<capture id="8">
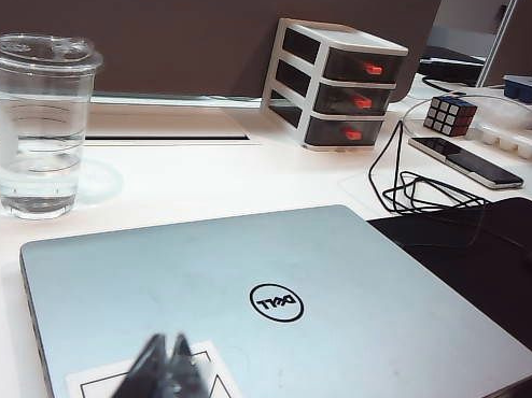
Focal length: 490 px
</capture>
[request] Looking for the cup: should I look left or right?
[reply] Left.
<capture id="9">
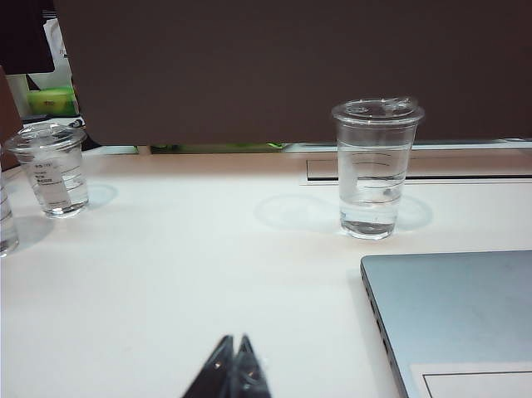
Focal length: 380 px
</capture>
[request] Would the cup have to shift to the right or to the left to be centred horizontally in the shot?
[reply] Left.
